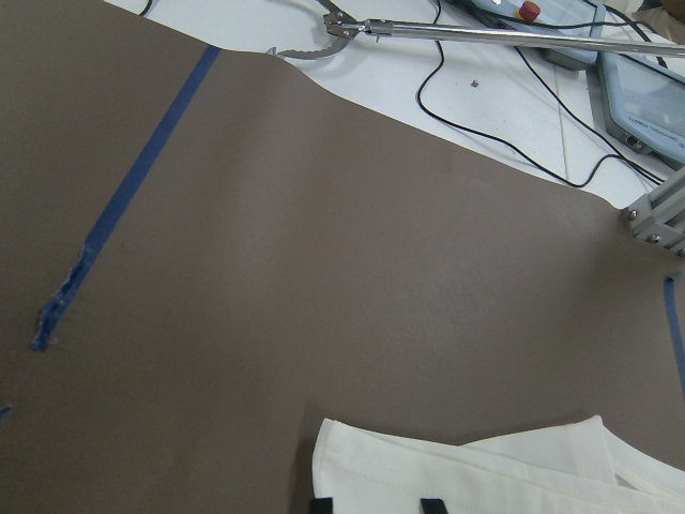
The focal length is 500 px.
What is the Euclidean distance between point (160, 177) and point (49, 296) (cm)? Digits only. 9.5
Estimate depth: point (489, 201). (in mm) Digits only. 387
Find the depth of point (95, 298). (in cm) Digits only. 25.1
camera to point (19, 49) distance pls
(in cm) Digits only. 31.8
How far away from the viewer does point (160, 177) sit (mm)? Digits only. 302
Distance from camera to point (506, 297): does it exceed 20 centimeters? yes
